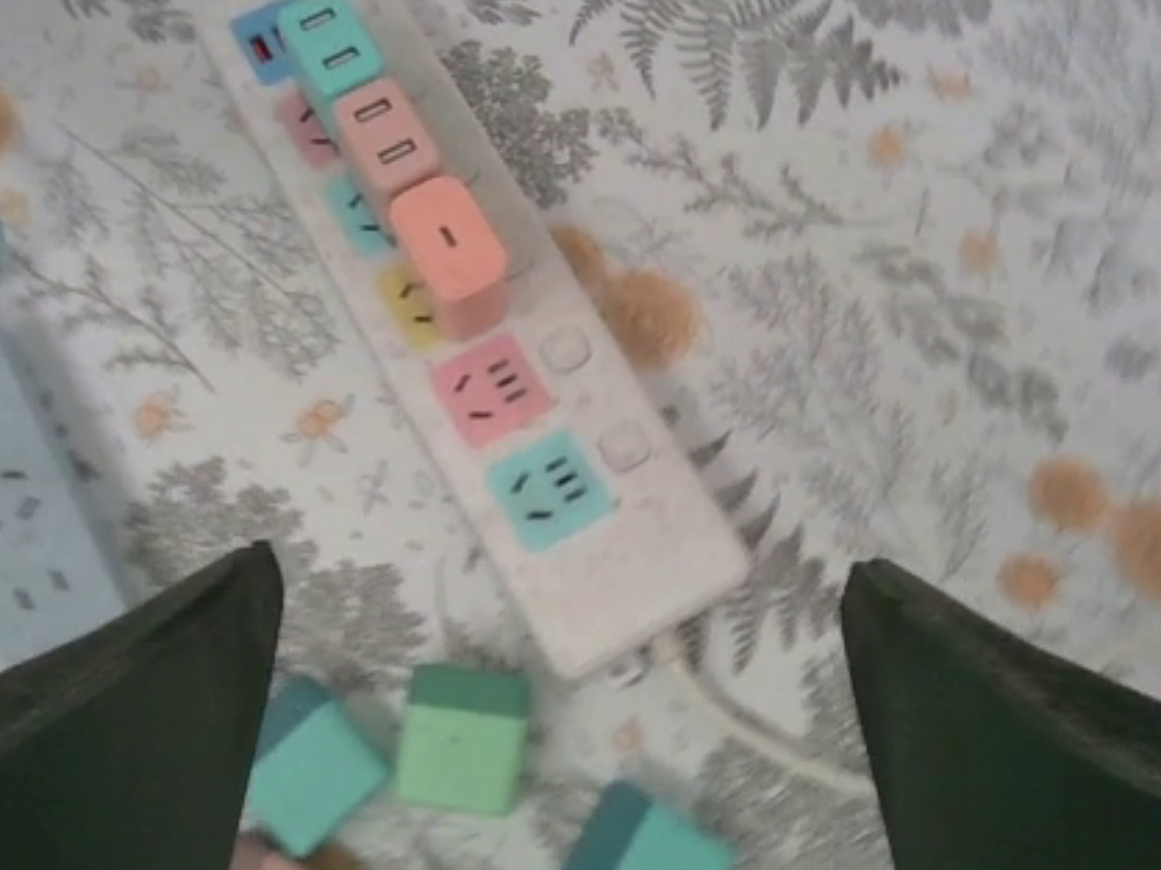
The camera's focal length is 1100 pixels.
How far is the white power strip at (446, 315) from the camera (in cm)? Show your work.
Actual size ≈ 7.8 cm
Edges: (376, 357), (558, 250)
Apparent size = √((558 - 376)² + (357 - 250)²) = 211 px
Depth = focal length × actual size / apparent size = 1100 × 7.8 / 211 = 40.7 cm
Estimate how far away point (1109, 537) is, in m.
0.416
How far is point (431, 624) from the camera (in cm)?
39.6
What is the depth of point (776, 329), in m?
0.435
